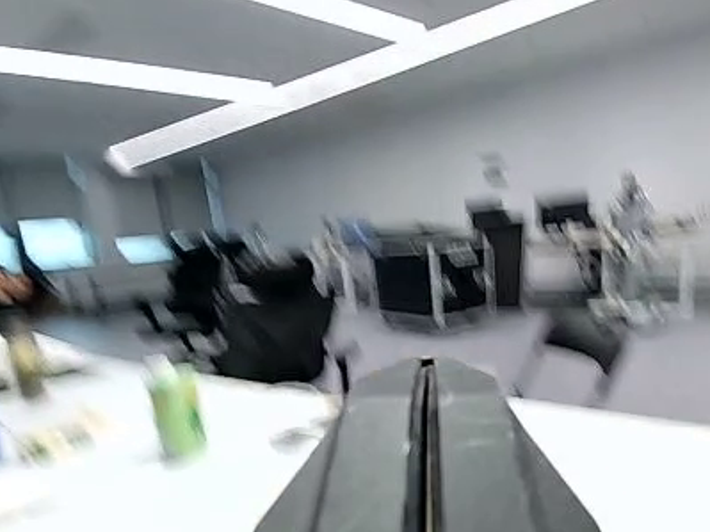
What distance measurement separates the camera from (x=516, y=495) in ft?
0.19

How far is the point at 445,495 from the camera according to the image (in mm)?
59

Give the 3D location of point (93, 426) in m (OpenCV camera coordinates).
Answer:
(-0.456, 0.285, 0.981)

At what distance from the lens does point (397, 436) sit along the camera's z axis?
70 millimetres

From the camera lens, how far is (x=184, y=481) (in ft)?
2.29

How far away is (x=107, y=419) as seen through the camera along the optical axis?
40.19 inches

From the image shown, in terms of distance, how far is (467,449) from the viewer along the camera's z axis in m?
0.07

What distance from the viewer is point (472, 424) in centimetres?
6.9

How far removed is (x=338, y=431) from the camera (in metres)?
0.07

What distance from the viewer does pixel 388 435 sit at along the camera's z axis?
70 mm

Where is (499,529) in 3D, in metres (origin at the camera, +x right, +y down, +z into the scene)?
(0.016, 0.029, 0.055)

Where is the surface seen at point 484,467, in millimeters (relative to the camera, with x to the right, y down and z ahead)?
(16, 25, 62)
